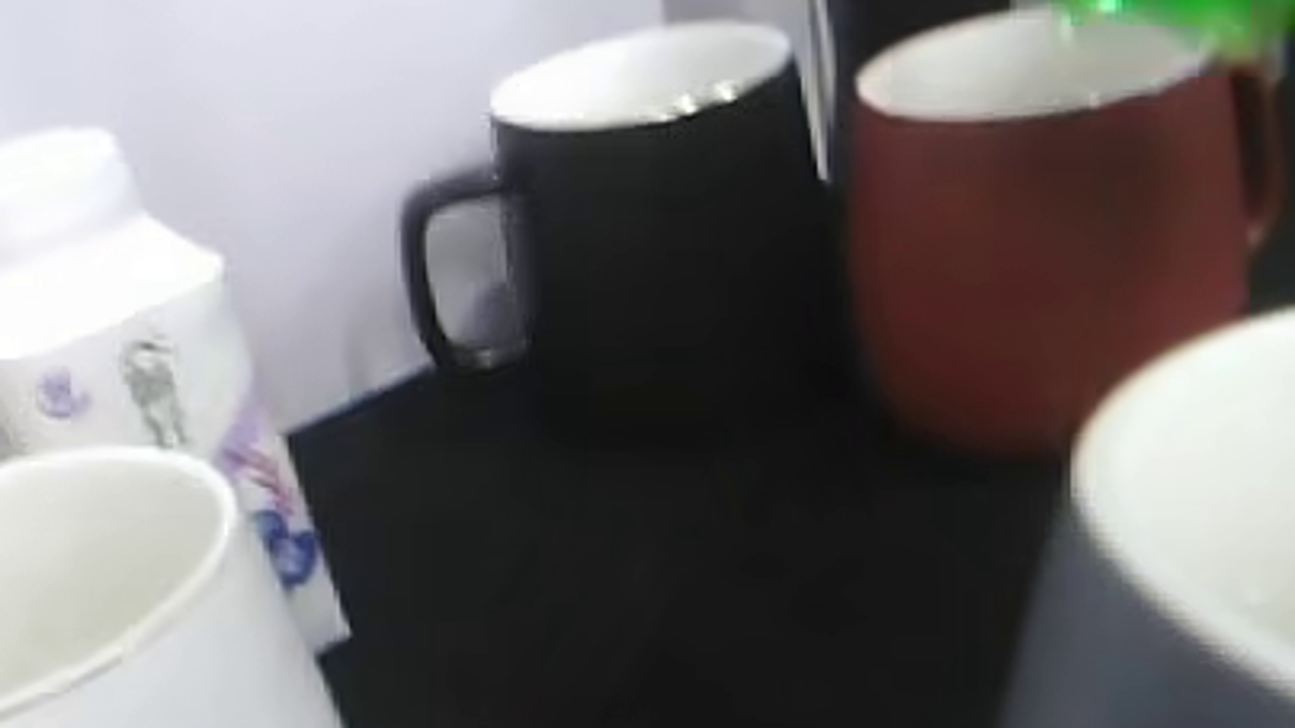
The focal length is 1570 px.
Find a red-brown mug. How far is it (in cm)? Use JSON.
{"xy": [1043, 210], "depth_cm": 33.8}
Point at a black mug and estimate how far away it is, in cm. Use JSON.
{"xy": [690, 210], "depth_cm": 39.0}
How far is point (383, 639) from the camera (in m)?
0.359
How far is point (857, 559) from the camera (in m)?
0.346
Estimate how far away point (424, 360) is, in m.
0.498
